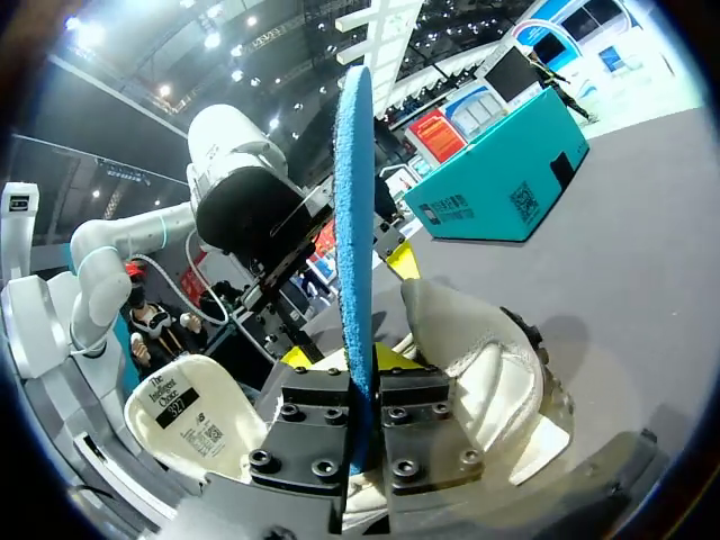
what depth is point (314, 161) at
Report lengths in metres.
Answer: 6.466 m
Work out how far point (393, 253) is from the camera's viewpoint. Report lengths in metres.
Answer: 0.154 m
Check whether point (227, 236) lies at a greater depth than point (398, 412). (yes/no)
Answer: Yes
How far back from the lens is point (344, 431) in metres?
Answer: 0.052 m
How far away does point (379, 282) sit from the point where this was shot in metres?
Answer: 0.656 m
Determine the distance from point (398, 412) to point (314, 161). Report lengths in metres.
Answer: 7.190 m
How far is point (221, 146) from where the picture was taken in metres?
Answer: 0.186 m
